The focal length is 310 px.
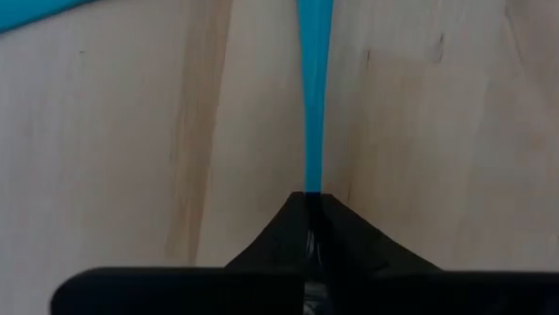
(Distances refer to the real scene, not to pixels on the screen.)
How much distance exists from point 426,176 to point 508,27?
55 mm

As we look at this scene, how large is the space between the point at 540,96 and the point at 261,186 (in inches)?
3.88

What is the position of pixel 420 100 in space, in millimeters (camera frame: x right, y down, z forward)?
(47, -19, 101)

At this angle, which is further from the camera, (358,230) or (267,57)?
(267,57)

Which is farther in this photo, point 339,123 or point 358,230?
point 339,123

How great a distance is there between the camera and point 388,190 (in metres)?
0.105

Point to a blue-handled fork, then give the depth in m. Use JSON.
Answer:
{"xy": [312, 98], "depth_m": 0.100}

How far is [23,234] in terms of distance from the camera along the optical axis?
11.2 cm

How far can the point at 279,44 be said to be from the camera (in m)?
0.101

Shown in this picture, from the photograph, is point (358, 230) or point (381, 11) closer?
point (358, 230)

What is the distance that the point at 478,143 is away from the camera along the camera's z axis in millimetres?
102

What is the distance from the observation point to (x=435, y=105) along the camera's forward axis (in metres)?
0.101

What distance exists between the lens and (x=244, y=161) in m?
0.106

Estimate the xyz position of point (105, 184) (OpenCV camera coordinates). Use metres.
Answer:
(-0.061, 0.009, 0.109)

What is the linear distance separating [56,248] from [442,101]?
0.145 m

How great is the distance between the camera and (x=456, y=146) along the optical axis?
0.335 feet

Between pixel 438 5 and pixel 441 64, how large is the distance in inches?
0.74

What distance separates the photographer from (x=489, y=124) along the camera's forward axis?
10.1 cm
